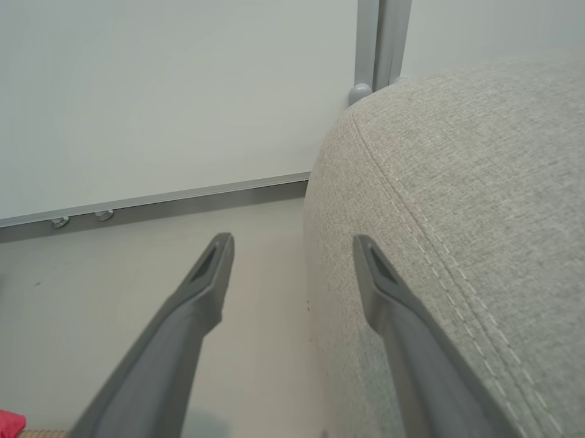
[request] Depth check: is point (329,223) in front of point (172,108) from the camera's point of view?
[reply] Yes
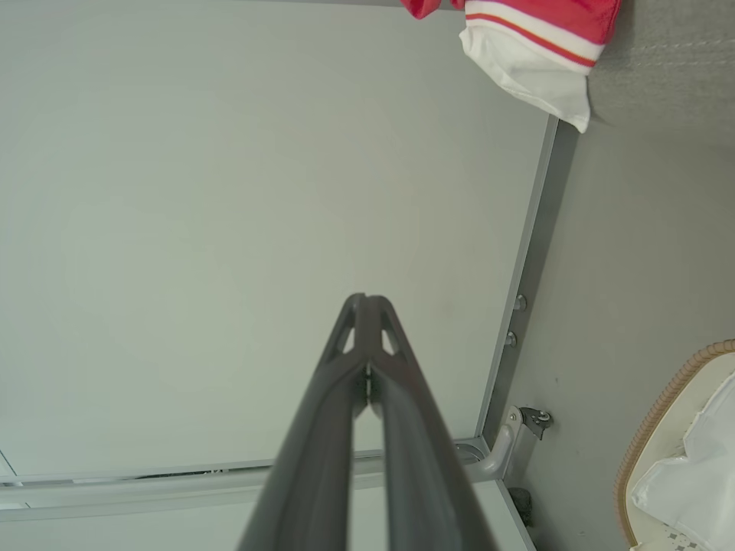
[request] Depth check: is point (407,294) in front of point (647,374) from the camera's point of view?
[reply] No
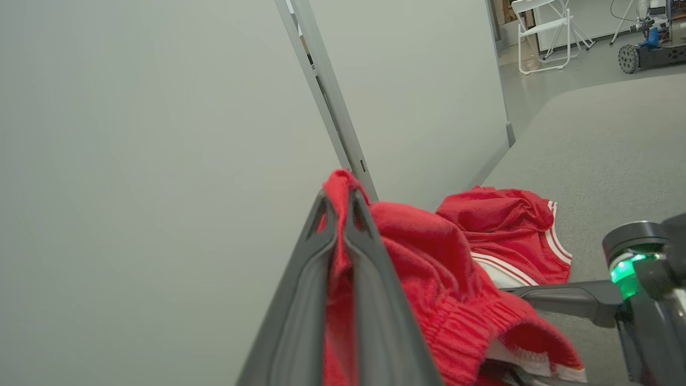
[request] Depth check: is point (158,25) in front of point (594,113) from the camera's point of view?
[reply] Yes
